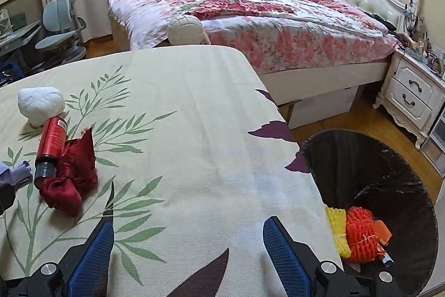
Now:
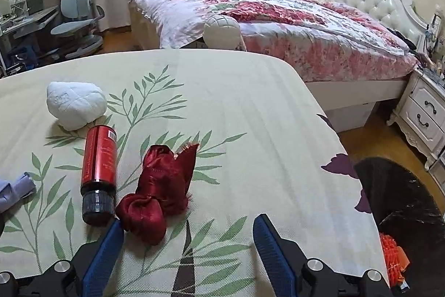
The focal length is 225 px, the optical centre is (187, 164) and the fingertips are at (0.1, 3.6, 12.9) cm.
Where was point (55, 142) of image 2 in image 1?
[26, 137]
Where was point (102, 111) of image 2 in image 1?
[61, 108]
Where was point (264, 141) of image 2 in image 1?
[191, 116]
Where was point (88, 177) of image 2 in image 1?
[39, 155]
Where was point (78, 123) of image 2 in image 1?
[42, 119]
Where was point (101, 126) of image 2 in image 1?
[53, 117]
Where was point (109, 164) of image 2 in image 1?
[56, 143]
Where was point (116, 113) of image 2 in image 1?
[73, 109]
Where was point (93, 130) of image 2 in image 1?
[48, 121]
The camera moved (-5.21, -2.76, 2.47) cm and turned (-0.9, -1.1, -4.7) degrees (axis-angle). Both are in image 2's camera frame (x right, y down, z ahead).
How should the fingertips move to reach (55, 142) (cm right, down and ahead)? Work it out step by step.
In image 1: (26, 137)
Lens distortion: too large to triangulate
Estimated depth ≈ 17.8 cm
Right of the camera ≈ -12.0 cm
Down from the camera ≈ -2.0 cm
Offset = (right, down, depth) − fingertips = (-12.0, -2.0, 17.8) − (0.1, 3.6, 12.9) = (-12.1, -5.6, 4.9) cm
If I closed now, would that point be between the fingertips? no
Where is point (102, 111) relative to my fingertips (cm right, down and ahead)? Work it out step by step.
In image 1: (61, 108)
Lens distortion: too large to triangulate
Estimated depth ≈ 18.7 cm
Right of the camera ≈ -7.7 cm
Down from the camera ≈ -4.7 cm
Offset = (right, down, depth) − fingertips = (-7.7, -4.7, 18.7) − (0.1, 3.6, 12.9) = (-7.8, -8.3, 5.8) cm
If I closed now, would that point be between the fingertips? no
